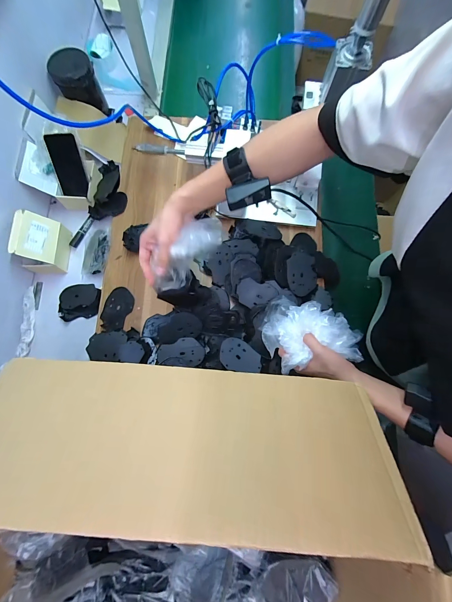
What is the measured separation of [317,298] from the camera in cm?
67.0

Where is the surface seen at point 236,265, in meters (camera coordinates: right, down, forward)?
(0.026, -0.090, 0.658)

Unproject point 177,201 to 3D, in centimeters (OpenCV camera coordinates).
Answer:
(-8.1, -16.5, 43.0)

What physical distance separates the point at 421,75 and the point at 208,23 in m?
1.146

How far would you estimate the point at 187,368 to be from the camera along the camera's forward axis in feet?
1.176

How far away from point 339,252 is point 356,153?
16.39 inches

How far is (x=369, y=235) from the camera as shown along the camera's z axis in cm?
77.5

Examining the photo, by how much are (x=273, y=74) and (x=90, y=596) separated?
1.280m

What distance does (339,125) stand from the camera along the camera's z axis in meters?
0.331

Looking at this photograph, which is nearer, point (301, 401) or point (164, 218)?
point (301, 401)

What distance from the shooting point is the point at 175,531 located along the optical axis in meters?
0.231

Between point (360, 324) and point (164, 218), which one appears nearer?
point (164, 218)

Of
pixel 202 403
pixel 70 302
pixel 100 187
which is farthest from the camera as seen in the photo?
pixel 100 187

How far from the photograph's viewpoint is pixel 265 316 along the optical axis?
60.4 cm

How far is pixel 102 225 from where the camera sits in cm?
73.8

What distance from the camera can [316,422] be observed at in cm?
32.7

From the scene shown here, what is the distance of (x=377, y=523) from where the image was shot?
25.0cm

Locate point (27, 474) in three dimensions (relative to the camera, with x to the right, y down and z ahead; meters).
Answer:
(-0.195, 0.171, 0.256)

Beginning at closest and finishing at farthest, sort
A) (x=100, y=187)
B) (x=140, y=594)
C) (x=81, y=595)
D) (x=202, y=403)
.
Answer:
(x=202, y=403) → (x=81, y=595) → (x=140, y=594) → (x=100, y=187)

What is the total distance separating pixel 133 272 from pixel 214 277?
0.222 metres

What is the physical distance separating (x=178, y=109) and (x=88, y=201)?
28.81 inches

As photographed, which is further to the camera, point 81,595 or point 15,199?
point 15,199

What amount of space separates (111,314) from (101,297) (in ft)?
0.190
